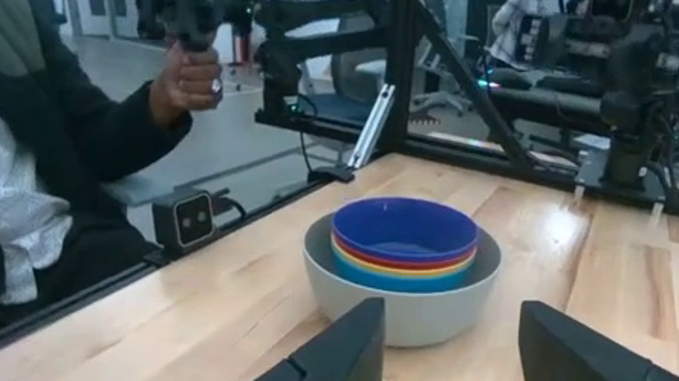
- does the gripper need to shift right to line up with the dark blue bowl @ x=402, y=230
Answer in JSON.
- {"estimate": false}
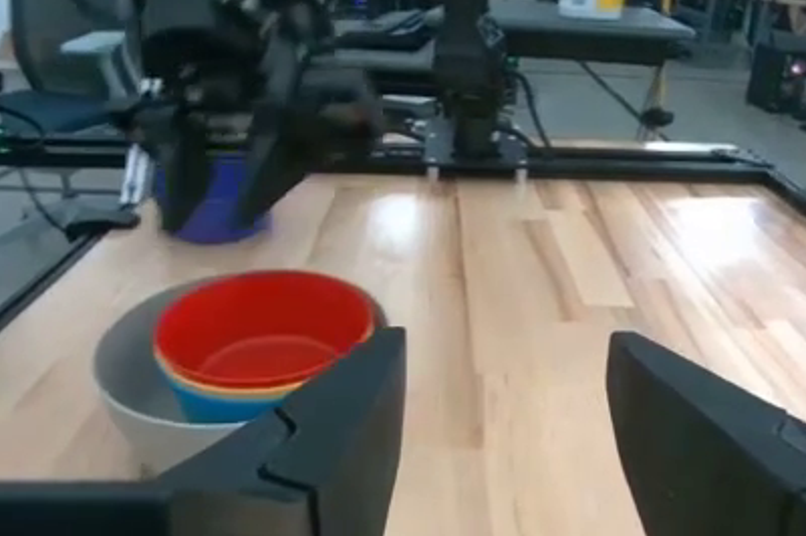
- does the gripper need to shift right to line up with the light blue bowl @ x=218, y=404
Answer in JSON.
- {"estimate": false}
